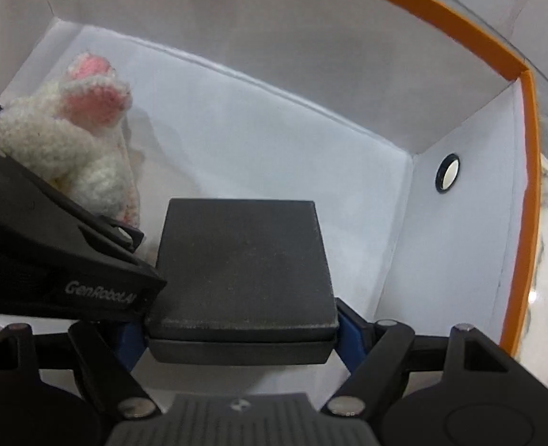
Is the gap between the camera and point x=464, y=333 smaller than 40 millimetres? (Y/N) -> N
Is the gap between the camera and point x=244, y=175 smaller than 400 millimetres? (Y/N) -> Y
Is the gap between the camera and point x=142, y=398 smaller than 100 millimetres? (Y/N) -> Y
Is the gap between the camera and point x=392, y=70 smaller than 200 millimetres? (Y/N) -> Y
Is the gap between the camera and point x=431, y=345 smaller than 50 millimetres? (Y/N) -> N
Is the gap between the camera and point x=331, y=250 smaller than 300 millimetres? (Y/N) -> Y
